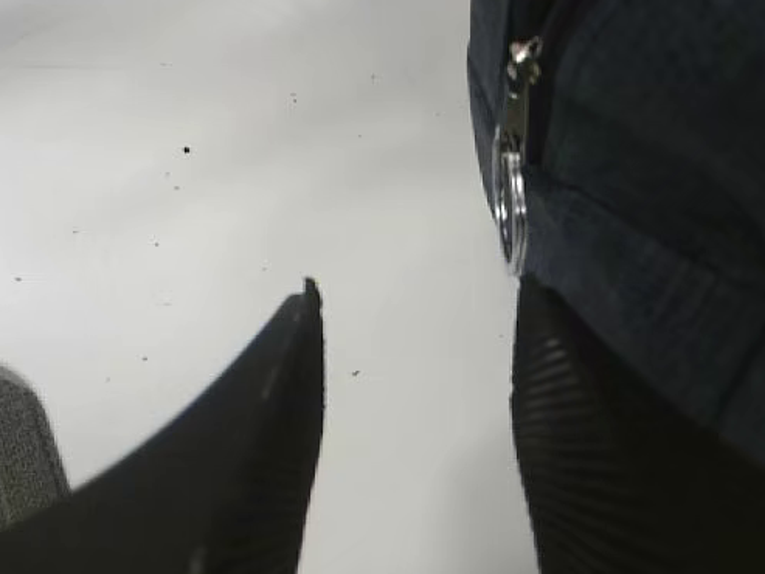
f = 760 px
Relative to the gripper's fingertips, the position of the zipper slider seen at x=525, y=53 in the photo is higher.
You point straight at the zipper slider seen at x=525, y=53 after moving 1.9 centimeters right and 3.9 centimeters up.
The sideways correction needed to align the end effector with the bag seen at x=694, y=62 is 3.8 centimeters right.
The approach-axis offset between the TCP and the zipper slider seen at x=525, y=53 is 2.8 centimeters.
